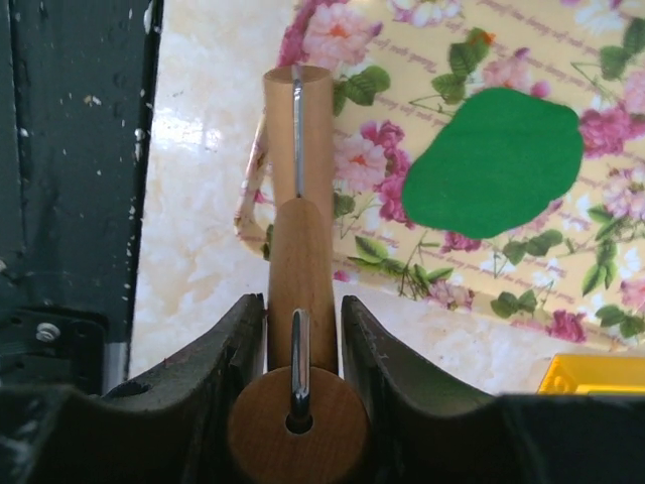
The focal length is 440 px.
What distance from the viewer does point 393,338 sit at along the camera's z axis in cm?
10.4

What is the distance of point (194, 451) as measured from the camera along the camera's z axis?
6.7cm

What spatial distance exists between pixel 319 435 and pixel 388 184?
18.6 centimetres

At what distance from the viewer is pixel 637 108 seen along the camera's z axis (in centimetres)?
23.6

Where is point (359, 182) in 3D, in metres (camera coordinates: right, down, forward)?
(0.021, -0.034, 0.249)

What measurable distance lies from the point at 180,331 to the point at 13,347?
0.371ft

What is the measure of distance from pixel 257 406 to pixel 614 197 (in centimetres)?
26.3

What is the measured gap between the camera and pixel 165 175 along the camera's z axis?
24.6 cm

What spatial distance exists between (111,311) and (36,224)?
7.2cm

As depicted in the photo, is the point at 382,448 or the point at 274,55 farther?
the point at 274,55

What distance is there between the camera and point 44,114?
0.730ft

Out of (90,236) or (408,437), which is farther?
(90,236)

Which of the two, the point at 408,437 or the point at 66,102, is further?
the point at 66,102

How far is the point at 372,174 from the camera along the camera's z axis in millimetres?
247

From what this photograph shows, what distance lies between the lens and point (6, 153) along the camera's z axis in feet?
0.75

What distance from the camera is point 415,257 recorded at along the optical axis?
10.97 inches

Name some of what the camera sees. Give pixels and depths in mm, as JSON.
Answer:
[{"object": "small wooden roller", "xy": [299, 252], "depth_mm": 157}, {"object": "black base rail", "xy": [78, 151], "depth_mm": 233}]

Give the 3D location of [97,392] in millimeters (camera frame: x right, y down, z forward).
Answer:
(-162, 109, 308)
